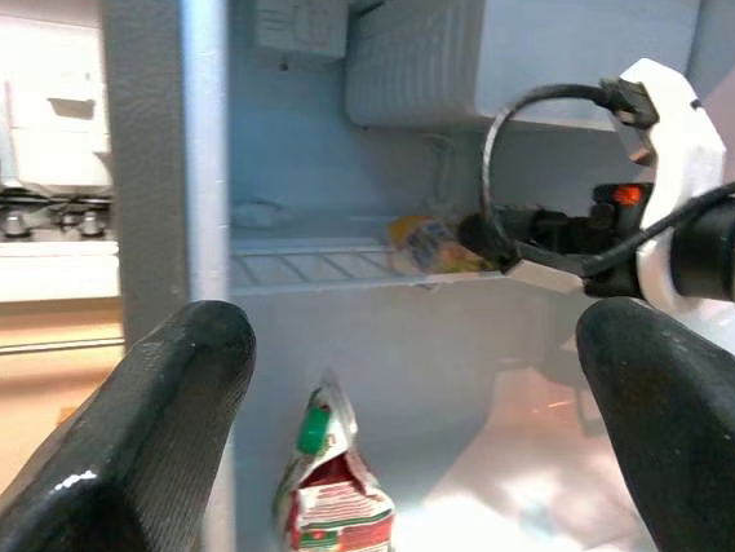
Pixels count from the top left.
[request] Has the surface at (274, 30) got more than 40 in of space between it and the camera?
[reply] no
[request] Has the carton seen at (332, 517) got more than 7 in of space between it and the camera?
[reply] yes
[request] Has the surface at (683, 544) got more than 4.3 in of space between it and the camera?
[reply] no
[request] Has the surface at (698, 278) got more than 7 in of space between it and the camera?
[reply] yes
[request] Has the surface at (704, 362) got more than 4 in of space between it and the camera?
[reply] no
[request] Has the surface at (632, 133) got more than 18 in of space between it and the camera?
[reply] no
